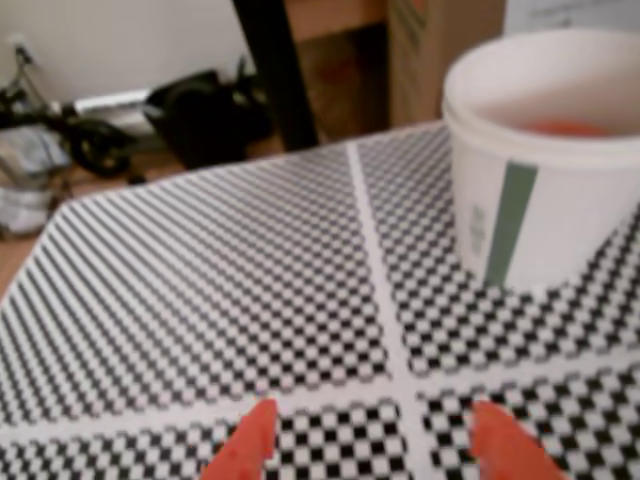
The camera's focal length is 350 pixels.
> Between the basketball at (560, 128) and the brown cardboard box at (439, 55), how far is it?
0.283 metres
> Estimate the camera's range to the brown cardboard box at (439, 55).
0.389 metres
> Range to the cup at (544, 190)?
0.124 metres
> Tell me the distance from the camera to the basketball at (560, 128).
0.156 metres
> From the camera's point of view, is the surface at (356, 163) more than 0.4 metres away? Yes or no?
no
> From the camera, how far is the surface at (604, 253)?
0.186 metres
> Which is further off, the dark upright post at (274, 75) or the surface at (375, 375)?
the dark upright post at (274, 75)
